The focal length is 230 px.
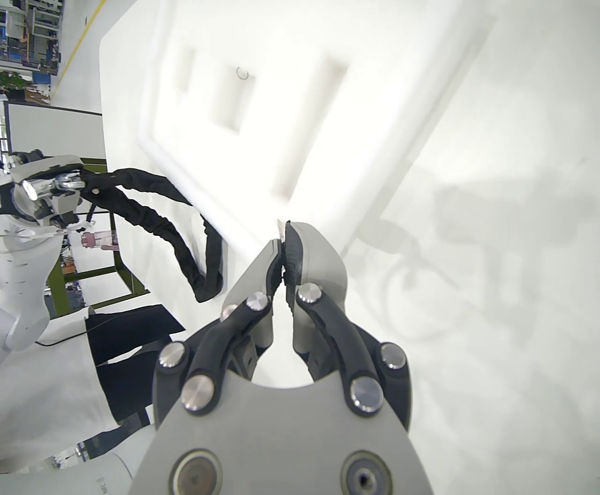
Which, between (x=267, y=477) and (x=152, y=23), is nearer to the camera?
(x=267, y=477)

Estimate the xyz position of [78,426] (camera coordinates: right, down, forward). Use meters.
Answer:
(-0.554, 0.481, 0.533)

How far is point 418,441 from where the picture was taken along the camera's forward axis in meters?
0.178

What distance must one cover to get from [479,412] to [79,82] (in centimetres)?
552.7

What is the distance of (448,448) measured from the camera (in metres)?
0.162

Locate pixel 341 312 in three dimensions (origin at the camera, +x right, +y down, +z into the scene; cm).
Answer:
(1.7, 2.4, 7.7)

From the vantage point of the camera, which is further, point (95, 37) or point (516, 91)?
point (95, 37)

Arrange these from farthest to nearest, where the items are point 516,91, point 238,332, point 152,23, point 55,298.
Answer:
point 55,298
point 152,23
point 516,91
point 238,332

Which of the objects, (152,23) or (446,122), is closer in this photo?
(446,122)

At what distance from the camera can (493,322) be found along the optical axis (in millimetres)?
132

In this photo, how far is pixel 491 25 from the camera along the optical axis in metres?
0.106

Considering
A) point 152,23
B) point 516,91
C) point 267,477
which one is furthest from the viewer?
point 152,23

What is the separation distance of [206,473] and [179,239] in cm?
34.1

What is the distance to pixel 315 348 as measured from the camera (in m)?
0.080

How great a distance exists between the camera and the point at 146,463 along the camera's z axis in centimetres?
5.1

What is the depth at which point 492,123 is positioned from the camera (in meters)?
0.116

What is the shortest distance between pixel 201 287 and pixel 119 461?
0.328 meters

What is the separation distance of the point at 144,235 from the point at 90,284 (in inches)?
196.82

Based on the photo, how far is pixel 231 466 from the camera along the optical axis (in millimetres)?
49

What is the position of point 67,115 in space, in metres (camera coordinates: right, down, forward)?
(-1.592, -0.907, 1.475)

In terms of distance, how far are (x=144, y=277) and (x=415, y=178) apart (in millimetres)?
638

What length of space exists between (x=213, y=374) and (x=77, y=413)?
2.697 feet

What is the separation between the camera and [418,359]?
16.8 cm
